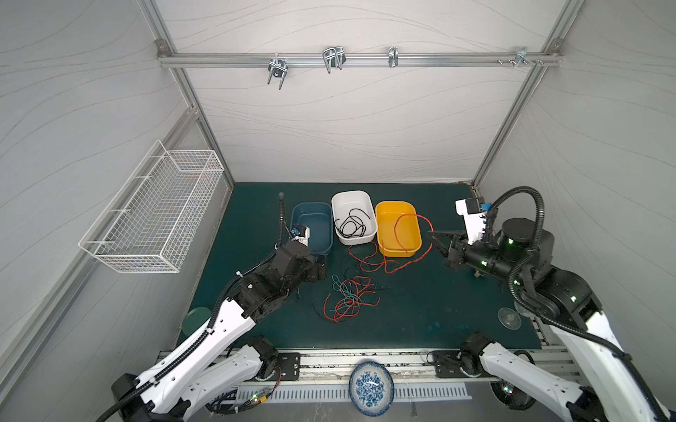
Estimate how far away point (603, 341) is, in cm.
38.2
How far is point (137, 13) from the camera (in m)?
0.709
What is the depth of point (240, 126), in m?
1.020
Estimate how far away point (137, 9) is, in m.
0.708
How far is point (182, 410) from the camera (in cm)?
44.7
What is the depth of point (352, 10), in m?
0.734
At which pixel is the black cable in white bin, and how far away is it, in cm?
(354, 227), 106.8 cm
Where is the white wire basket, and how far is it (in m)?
(150, 224), 0.691 m
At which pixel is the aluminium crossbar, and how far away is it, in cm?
(164, 59), 78.0 cm
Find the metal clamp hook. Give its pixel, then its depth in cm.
(277, 67), 81.1 cm
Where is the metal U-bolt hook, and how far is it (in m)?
(333, 57), 0.780 m
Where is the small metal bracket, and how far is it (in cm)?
(393, 58), 79.6 cm
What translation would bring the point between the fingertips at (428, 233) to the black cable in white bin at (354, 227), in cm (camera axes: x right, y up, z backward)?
-15.7, -2.1, -46.1
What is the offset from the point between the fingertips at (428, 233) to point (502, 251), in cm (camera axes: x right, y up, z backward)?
7.5, -1.4, 16.4
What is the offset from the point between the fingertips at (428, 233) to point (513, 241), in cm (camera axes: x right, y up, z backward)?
7.7, 0.6, 18.9
